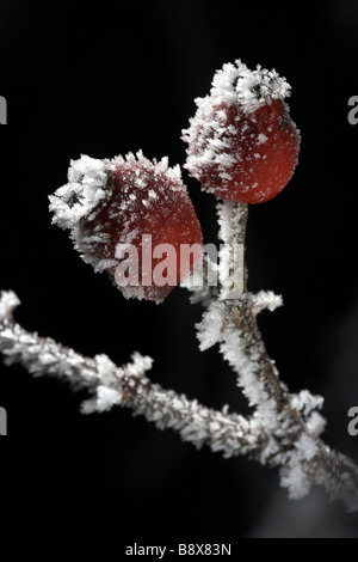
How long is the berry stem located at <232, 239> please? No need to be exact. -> Around 10 mm
